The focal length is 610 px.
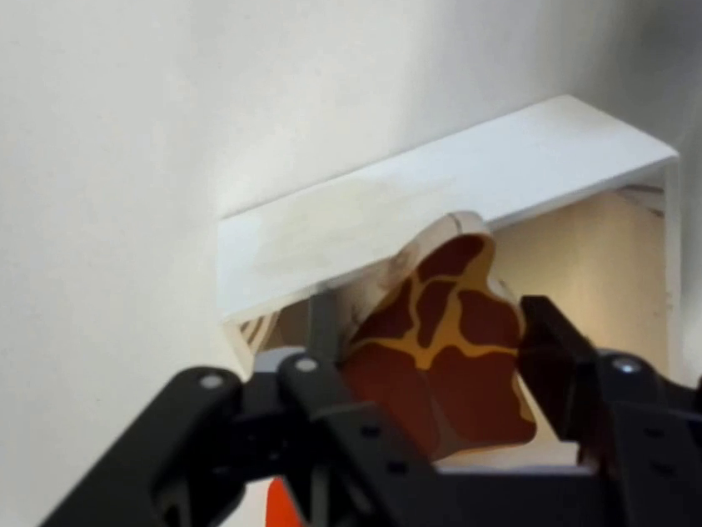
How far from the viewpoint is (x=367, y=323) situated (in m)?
0.156

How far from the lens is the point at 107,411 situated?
0.824ft

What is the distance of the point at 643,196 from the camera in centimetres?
18.1

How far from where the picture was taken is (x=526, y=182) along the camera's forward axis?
175 mm

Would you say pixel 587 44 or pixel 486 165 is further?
pixel 587 44

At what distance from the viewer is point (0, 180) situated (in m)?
0.195

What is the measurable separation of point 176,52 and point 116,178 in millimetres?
47

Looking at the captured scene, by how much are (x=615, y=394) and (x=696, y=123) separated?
6.45 inches

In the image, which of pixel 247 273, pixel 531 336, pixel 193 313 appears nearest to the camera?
pixel 531 336

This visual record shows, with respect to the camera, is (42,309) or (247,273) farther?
(42,309)

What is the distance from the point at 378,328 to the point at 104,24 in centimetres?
12.1

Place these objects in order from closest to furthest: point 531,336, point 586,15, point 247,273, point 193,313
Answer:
point 531,336, point 247,273, point 586,15, point 193,313

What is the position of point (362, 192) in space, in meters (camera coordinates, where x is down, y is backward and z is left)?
(-0.024, -0.202, -0.004)

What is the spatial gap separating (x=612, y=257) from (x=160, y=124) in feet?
0.531

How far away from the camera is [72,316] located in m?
0.225

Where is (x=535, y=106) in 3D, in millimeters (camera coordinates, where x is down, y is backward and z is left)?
(-55, -218, -64)

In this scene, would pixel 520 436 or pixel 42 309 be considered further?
pixel 42 309

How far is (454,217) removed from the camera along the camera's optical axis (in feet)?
0.513

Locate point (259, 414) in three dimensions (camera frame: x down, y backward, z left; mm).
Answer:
(29, -115, 18)

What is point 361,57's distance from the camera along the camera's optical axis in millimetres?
198

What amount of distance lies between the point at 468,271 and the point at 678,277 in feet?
0.251

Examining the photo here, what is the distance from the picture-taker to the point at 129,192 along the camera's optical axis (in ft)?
0.673

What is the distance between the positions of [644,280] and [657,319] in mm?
14
